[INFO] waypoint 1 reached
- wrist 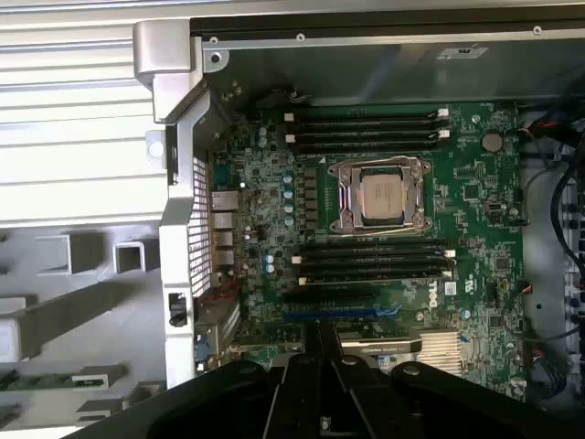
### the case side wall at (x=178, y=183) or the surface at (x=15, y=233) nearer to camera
case side wall at (x=178, y=183)

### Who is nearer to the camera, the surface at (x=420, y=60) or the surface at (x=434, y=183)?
surface at (x=420, y=60)

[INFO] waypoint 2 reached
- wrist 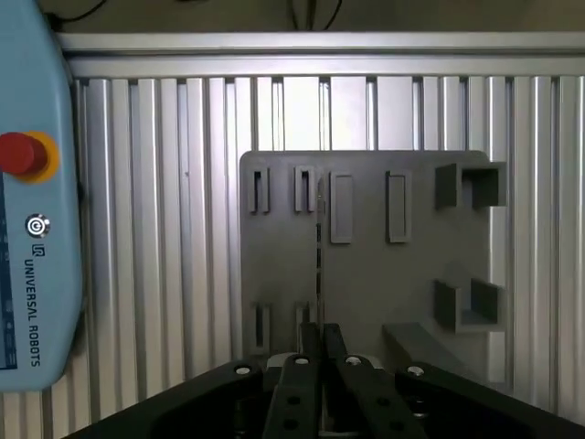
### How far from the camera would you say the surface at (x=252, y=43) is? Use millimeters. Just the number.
298

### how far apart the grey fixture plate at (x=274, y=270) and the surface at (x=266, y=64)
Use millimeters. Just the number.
173

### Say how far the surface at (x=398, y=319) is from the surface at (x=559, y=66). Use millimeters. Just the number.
257

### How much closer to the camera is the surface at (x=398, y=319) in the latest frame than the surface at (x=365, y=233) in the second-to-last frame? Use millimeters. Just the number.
56

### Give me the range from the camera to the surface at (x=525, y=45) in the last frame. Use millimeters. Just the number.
304

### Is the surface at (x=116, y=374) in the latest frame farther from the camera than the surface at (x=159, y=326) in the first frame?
No

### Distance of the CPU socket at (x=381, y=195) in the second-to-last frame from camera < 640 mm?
Yes

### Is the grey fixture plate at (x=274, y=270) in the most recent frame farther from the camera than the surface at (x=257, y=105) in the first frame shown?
No

